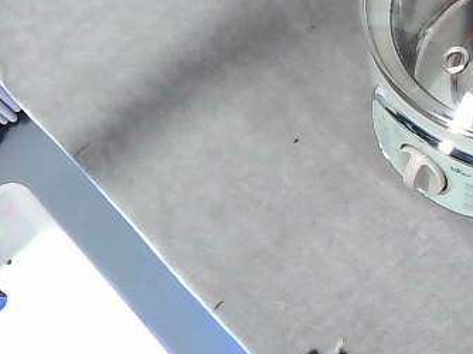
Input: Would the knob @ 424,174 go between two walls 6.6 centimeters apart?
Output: yes
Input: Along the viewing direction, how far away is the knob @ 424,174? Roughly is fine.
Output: 0.42 meters
